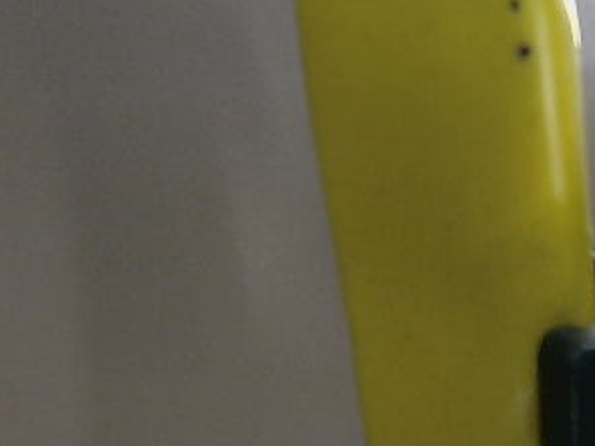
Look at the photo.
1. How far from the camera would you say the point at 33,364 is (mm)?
361
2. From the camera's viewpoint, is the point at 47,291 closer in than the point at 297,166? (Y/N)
Y.
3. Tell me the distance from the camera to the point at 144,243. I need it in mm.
411
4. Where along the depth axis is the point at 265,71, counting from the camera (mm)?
490
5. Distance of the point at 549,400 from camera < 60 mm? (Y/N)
N.
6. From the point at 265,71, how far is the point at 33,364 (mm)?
201
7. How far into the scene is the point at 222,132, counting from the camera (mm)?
459
